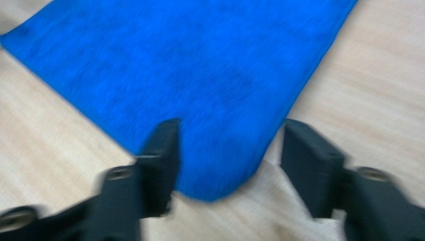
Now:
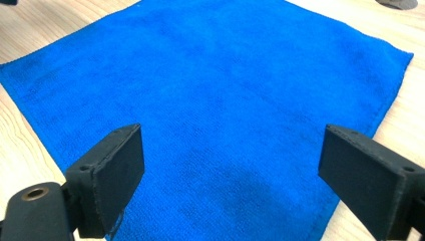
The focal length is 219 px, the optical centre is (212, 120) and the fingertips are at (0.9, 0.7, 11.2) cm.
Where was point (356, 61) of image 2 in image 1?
out of view
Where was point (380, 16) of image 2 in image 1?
out of view
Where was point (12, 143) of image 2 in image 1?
[27, 94]
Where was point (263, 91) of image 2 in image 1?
[237, 11]
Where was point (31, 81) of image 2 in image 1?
[30, 44]
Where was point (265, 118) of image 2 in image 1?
[241, 33]
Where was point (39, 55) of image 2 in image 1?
[32, 22]
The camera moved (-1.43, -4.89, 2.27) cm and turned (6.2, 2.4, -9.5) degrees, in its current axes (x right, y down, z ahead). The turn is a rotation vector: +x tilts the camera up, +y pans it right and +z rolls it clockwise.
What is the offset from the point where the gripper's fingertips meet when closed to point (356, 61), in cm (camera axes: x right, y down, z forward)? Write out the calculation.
Same point in image 1: out of view, so can't triangulate
Depth by eye ≈ 20.8 cm
Right of the camera ≈ 13.9 cm
Down from the camera ≈ -5.6 cm
Offset = (right, down, depth) - fingertips = (13.9, -5.6, 20.8) - (0.9, 0.7, 11.2) = (13.0, -6.3, 9.6) cm
Between the fingers? no
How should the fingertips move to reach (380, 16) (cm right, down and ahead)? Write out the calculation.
Same point in image 1: out of view, so can't triangulate
Depth by eye ≈ 25.3 cm
Right of the camera ≈ 19.7 cm
Down from the camera ≈ -12.1 cm
Offset = (right, down, depth) - fingertips = (19.7, -12.1, 25.3) - (0.9, 0.7, 11.2) = (18.8, -12.8, 14.1) cm
Between the fingers? no
